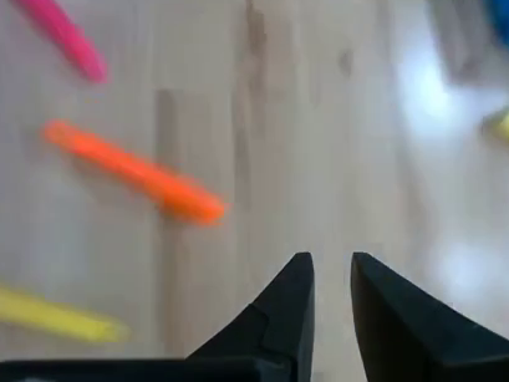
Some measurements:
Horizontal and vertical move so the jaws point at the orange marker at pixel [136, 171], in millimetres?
left 87, up 4
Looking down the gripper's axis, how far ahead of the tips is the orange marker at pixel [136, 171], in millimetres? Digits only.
85
